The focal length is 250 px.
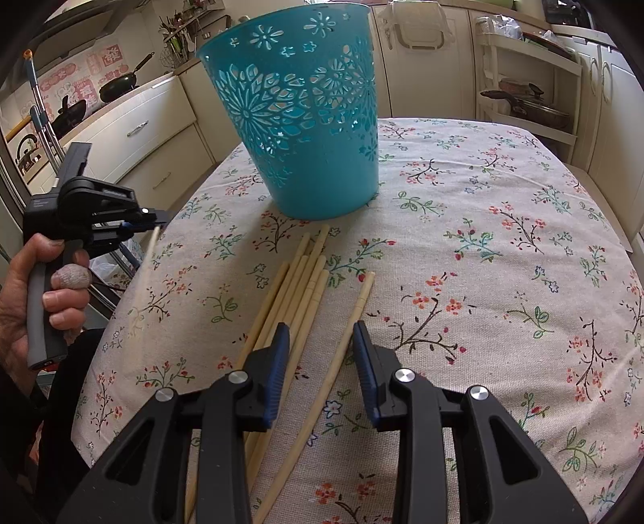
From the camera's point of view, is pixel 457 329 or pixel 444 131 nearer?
pixel 457 329

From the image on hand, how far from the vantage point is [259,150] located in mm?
158

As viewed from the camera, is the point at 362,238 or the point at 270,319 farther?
the point at 362,238

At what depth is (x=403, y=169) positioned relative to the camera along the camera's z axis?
0.740ft

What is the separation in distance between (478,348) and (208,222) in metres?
0.257

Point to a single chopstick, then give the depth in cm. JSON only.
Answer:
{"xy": [148, 258], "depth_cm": 22.5}

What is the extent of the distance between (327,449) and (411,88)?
43.73 inches

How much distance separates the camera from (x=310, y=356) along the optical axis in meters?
0.127

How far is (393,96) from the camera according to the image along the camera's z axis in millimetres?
810

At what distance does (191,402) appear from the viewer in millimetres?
69

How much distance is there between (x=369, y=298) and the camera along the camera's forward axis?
143mm

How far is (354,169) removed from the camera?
17.1 cm

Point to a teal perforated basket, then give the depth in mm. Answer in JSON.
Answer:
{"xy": [298, 113], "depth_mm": 126}

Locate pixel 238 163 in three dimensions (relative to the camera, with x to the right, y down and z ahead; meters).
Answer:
(-0.120, -0.153, 0.318)

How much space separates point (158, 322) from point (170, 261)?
2.86 inches

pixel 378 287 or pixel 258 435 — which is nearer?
pixel 258 435

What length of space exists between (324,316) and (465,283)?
88mm

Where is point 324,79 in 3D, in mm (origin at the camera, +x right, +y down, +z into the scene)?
(1, -109, 111)

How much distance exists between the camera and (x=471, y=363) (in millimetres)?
101

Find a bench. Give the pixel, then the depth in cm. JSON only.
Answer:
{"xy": [503, 250], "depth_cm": 13.8}
